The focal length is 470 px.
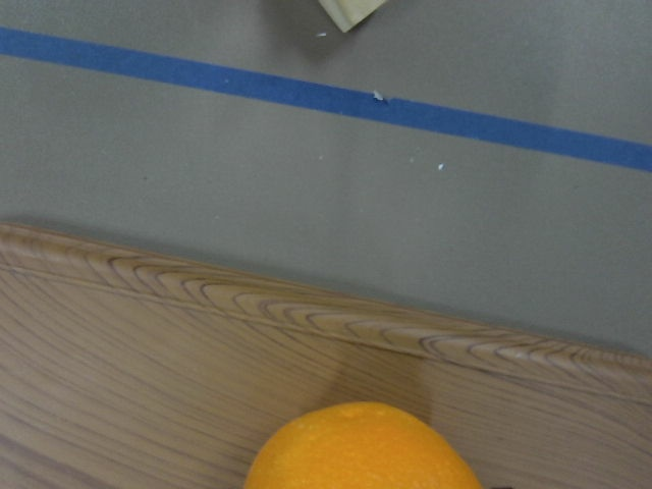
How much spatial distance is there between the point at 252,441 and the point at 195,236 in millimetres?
81

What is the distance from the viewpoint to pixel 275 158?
187 mm

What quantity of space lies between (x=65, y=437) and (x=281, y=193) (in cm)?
12.1

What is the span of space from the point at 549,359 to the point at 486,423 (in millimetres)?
34

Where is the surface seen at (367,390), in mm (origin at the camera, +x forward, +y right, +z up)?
(175, 15, -53)

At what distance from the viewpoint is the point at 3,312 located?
0.562 ft

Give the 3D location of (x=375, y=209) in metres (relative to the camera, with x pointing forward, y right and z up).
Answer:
(0.189, 0.020, 0.015)

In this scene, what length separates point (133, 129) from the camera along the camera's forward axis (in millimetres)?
186

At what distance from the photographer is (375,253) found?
190 millimetres

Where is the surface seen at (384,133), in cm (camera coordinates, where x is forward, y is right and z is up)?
(18.8, 2.3, 4.5)

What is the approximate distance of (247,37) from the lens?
7.26 inches

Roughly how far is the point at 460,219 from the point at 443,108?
0.04m

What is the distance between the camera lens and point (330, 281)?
0.19 m

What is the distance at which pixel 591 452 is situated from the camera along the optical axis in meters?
0.18

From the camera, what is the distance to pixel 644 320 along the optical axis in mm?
193

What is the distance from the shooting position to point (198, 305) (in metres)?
0.17

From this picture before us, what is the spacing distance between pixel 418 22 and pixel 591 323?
0.14 metres

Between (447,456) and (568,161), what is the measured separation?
12.5cm
